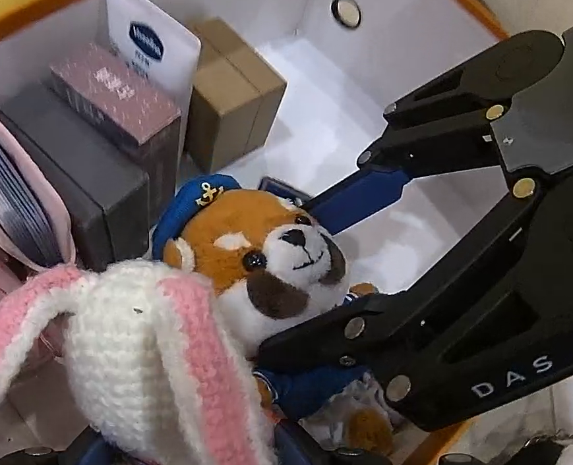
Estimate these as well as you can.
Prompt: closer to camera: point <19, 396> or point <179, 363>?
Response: point <179, 363>

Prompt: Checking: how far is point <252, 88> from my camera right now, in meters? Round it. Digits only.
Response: 0.23

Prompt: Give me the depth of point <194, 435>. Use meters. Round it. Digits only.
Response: 0.10

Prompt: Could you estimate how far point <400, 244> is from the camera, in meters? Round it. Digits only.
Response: 0.28

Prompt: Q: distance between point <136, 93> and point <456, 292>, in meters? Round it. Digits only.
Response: 0.14

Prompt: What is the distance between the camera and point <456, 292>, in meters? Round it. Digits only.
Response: 0.12

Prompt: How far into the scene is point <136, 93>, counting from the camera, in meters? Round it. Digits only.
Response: 0.18

